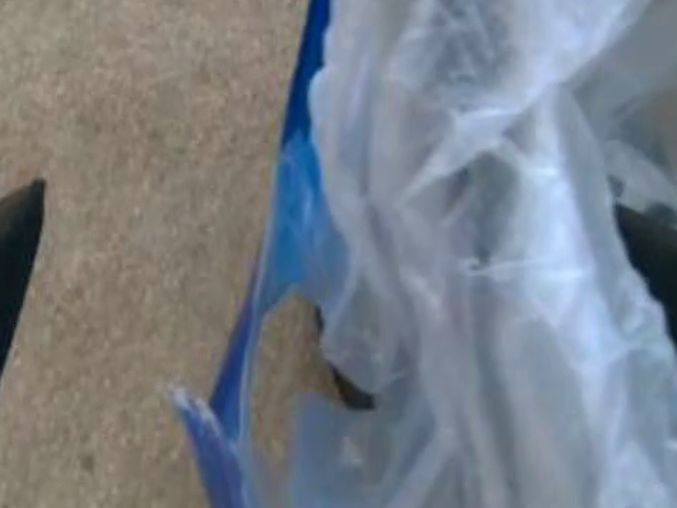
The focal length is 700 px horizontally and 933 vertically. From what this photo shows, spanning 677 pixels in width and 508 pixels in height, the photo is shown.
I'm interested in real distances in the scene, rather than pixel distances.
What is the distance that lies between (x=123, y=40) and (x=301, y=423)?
171 millimetres

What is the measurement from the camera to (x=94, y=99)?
13.47 inches

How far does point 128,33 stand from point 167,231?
8.1cm

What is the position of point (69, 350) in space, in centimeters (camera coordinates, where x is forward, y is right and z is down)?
(32.7, -13.1, 3.5)

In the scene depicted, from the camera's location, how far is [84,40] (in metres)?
0.345

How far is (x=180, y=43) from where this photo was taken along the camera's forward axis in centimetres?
35.4

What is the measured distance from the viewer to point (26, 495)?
1.038ft

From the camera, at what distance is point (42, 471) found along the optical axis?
31.9cm

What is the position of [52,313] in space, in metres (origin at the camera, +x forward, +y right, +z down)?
(0.327, -0.140, 0.022)

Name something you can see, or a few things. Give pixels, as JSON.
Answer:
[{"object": "crinkly clear liner", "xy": [491, 176]}]

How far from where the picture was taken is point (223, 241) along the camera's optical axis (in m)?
0.347

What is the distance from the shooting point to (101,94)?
0.343 metres

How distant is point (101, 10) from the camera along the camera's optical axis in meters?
0.348
